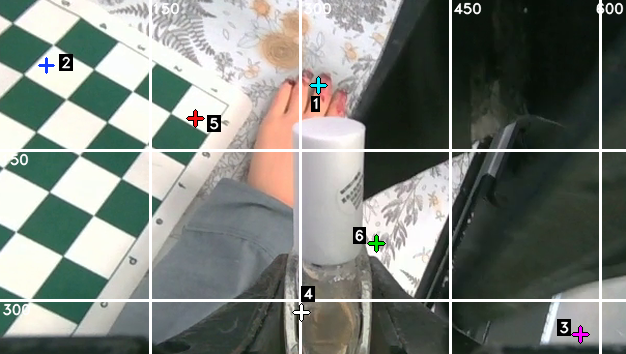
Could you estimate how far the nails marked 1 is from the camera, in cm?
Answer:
44.2
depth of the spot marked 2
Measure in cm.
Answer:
39.1
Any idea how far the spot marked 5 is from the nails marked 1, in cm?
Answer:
12.1
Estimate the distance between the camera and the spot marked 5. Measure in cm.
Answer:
41.1
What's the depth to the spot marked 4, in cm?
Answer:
10.1
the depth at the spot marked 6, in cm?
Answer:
41.5
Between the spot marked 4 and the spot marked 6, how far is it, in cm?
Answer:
32.1
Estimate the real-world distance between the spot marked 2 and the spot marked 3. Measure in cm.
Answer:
56.9
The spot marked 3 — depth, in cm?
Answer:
43.9
